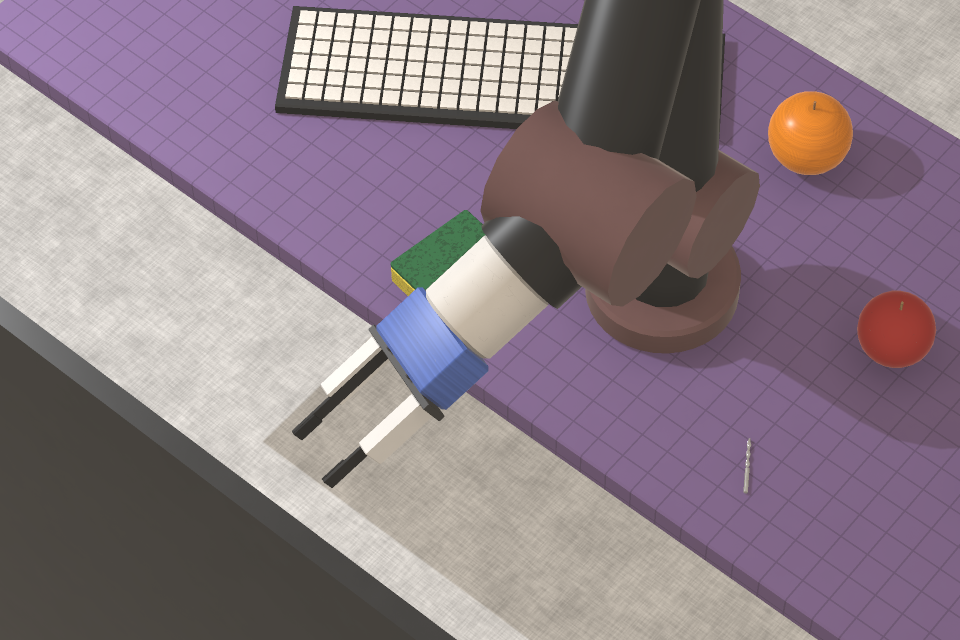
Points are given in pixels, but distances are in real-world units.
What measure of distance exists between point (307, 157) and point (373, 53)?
0.435ft

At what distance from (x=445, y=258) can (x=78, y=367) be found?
420 millimetres

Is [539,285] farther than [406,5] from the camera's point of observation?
No

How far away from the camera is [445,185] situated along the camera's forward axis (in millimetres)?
2465

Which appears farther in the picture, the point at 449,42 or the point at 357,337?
the point at 357,337

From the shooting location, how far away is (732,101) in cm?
251.7

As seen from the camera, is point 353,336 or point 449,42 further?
point 353,336

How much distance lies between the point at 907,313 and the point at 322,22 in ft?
2.19

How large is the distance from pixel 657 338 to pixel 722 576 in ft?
2.68

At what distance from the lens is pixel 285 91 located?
99.01 inches

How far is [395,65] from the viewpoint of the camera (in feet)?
8.29

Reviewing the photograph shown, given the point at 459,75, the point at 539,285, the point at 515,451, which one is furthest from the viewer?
the point at 515,451

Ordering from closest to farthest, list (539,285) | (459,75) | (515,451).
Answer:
(539,285), (459,75), (515,451)

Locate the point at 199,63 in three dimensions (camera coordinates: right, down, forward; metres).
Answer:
(-0.279, -0.255, 2.555)

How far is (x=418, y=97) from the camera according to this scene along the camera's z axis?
2504mm

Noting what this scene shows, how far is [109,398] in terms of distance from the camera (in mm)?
2082

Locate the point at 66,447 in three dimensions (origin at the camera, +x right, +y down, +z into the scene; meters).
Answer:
(-0.359, 0.111, 2.228)

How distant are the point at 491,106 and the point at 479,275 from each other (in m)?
0.64

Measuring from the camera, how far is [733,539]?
2243 millimetres

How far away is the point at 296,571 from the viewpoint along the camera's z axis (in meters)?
2.04

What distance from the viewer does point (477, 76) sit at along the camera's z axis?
251.8 cm

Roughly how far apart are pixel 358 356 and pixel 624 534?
4.024 feet

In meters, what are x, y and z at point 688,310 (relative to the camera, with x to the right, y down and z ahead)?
(0.190, -0.009, 2.337)
